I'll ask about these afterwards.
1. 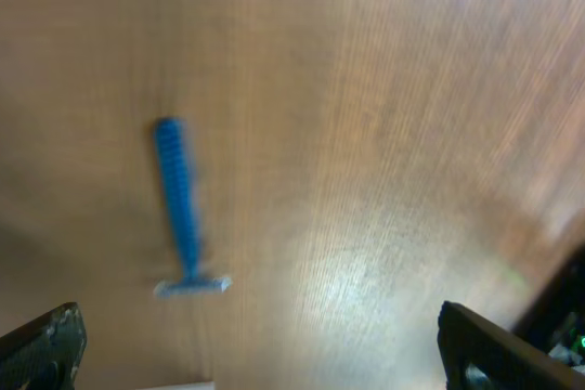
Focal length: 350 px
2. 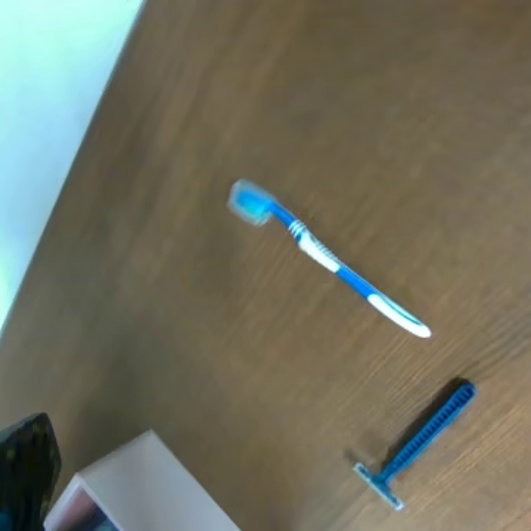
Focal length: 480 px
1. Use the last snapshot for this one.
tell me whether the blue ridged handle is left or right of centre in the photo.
Right.
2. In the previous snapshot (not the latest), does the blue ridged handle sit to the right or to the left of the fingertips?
Left.
